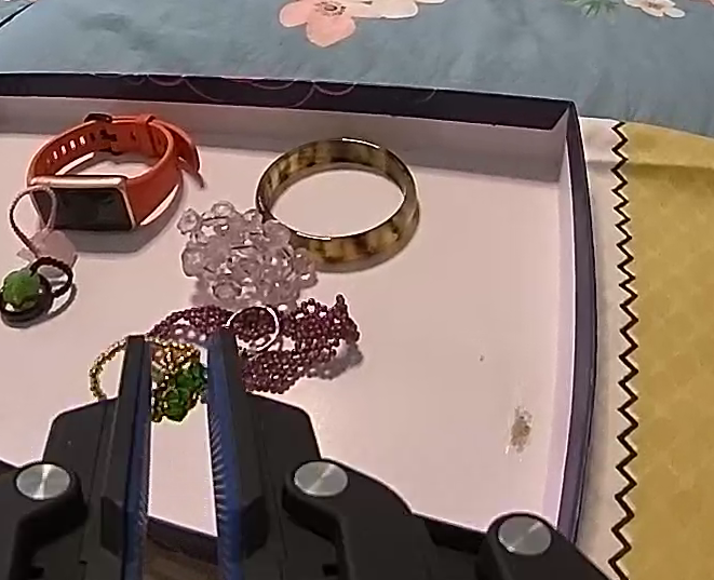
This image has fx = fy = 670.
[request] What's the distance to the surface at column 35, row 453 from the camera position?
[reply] approx. 19.1 centimeters
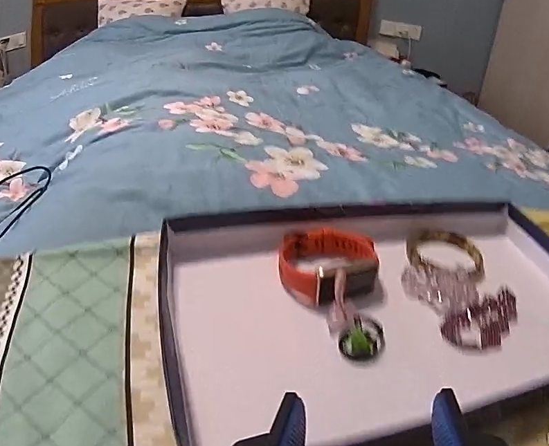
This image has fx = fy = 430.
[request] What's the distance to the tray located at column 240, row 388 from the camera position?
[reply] approx. 20.7 centimeters
